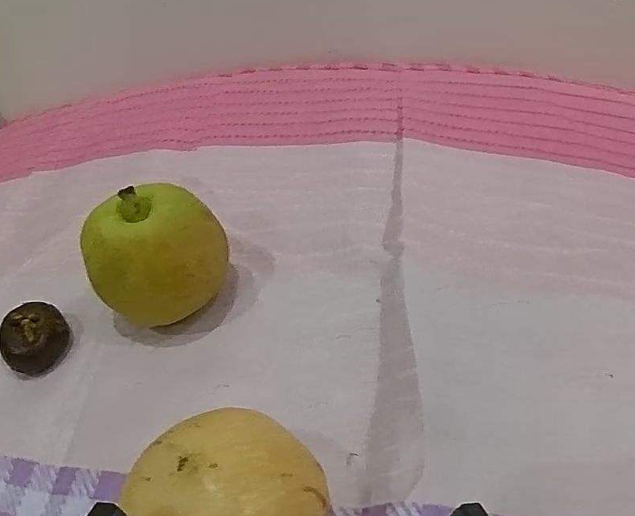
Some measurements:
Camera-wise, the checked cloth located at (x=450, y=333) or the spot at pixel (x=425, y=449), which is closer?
the spot at pixel (x=425, y=449)
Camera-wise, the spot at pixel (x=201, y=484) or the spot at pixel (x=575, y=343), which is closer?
the spot at pixel (x=201, y=484)
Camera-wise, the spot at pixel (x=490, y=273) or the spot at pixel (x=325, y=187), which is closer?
the spot at pixel (x=490, y=273)
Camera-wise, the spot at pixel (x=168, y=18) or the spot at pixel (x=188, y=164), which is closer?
the spot at pixel (x=188, y=164)
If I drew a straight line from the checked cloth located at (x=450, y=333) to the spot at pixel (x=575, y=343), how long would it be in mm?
~60 millimeters
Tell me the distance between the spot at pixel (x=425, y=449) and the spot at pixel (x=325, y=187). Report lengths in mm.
~179 millimeters
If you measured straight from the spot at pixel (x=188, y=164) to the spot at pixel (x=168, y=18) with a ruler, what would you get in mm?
~197 millimeters
